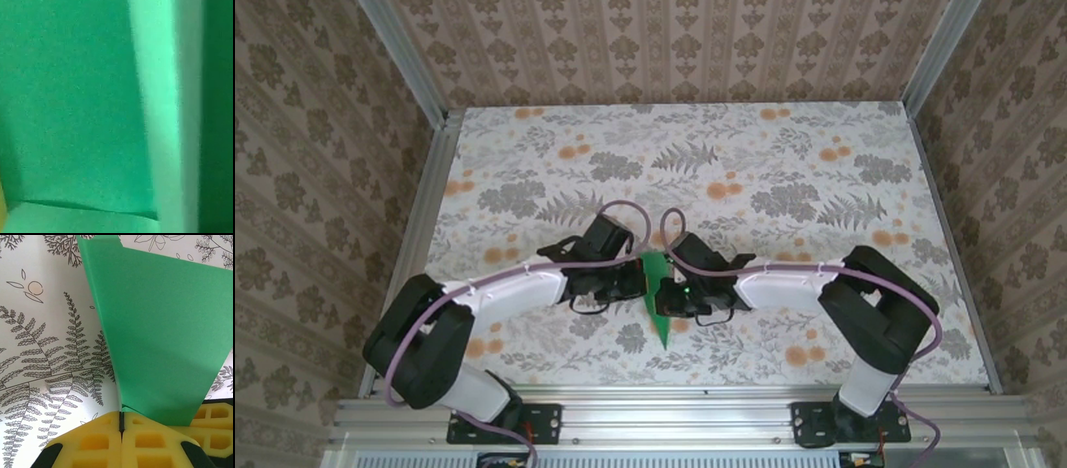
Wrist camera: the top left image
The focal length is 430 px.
**Question:** Estimate the distance between the camera and pixel column 211, row 56.
**Answer:** 71 mm

**Question:** At what distance from the camera does pixel column 100, row 188 appear?
**Answer:** 81 mm

**Question:** What depth would a depth sensor at the camera report for pixel column 218, row 38?
**Answer:** 70 mm

**Question:** How far away does pixel column 113, row 26 sit from the point where this was shot?
**Answer:** 73 mm

**Question:** Estimate the distance between the camera and pixel column 21, row 166.
**Answer:** 79 mm

**Question:** What is the distance between the camera and pixel column 143, row 88?
**Answer:** 73 mm

